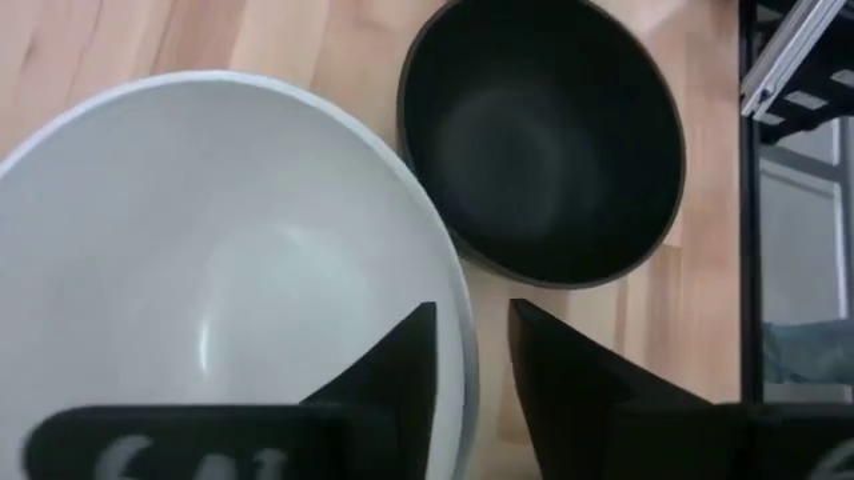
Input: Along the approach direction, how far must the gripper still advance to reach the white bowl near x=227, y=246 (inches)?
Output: 2.4 inches
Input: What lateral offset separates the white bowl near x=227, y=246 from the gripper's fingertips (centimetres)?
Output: left by 9.1 centimetres
